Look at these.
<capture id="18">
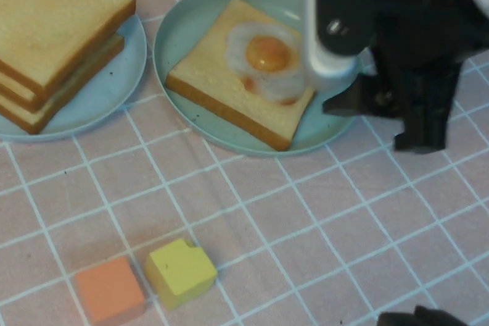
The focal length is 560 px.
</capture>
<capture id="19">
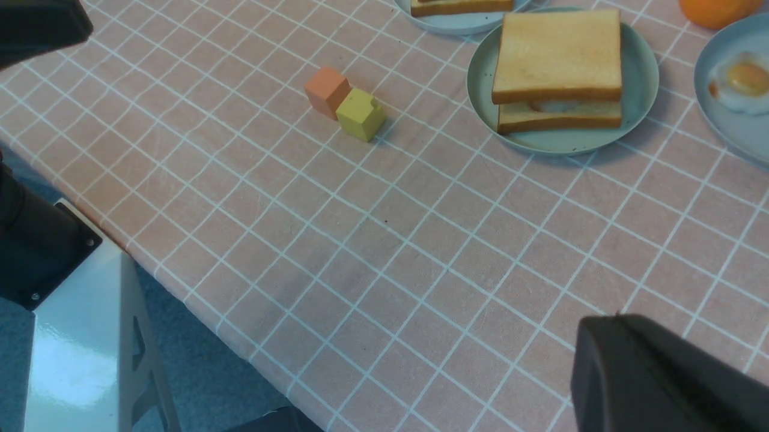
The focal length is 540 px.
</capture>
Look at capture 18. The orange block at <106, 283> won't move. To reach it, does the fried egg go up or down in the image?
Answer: Down.
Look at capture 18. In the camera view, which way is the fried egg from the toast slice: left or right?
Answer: Right.
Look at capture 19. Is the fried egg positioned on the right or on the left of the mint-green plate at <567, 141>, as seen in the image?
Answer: Right.
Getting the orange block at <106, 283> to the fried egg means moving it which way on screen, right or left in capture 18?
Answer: Right.
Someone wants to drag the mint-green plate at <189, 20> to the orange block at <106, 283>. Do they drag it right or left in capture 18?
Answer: Left.
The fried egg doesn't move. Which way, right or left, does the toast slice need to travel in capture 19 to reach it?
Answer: Right.
